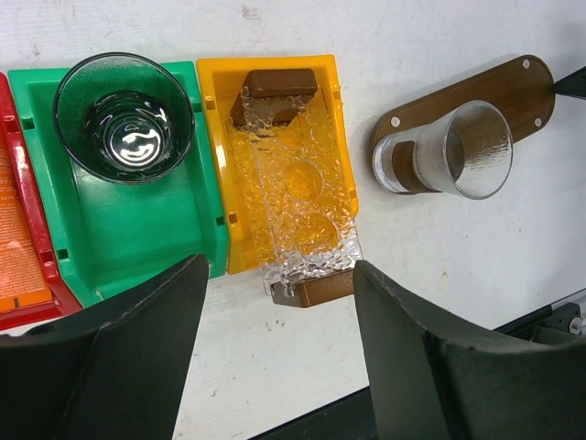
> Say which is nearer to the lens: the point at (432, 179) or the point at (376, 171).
The point at (432, 179).
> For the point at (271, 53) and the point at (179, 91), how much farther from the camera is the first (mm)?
Around 131 mm.
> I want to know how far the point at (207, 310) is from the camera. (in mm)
Around 367 mm.
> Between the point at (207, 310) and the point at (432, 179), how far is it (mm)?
Around 249 mm.
